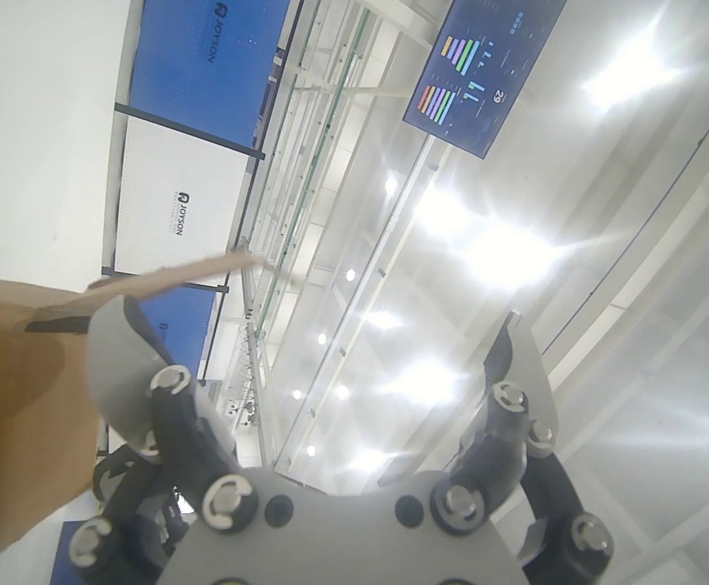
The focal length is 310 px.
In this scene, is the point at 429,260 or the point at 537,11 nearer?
the point at 537,11

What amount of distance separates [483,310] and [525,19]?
3327mm

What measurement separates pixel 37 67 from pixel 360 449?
6.77 metres

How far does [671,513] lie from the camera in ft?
11.47

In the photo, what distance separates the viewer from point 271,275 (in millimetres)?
6250

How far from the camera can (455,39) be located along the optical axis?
9.142ft

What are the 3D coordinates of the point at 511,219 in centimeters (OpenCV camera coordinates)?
(203.0, -94.4, 399.2)

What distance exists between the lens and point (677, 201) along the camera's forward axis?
10.772ft

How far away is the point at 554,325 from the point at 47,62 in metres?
5.08

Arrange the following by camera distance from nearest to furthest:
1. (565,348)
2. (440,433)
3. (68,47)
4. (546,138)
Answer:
(68,47) < (546,138) < (565,348) < (440,433)

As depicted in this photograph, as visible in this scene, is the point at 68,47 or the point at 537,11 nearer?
the point at 68,47

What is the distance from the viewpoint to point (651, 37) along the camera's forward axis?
9.583ft

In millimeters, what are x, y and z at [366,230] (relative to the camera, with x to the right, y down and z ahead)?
(205, -1028, 5193)

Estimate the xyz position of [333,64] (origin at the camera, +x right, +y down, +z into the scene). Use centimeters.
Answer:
(-28.9, -318.9, 426.0)

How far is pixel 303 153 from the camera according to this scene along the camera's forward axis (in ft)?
16.89

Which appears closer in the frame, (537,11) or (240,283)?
(537,11)

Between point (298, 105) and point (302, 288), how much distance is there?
3.20 m

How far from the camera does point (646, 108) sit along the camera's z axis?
3.29m

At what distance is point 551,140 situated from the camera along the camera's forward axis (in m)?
3.57

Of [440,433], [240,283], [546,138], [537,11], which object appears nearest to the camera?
[537,11]

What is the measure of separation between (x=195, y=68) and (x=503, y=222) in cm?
374.2

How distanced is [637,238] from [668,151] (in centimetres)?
100.3

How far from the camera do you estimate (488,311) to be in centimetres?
446.6
